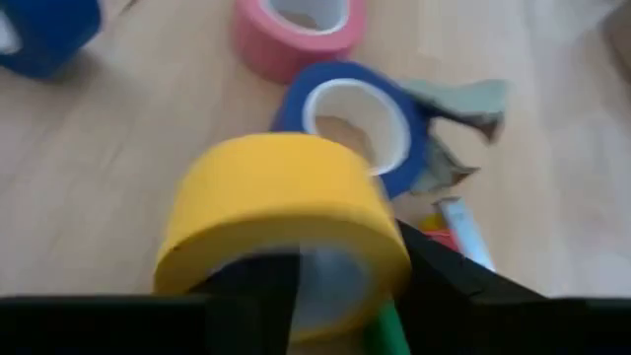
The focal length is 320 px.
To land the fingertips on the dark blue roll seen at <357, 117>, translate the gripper one centimetre to the right, three centimetres up and five centimetres forward.
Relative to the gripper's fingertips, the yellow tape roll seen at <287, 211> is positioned two centimetres to the left, three centimetres up and four centimetres back.
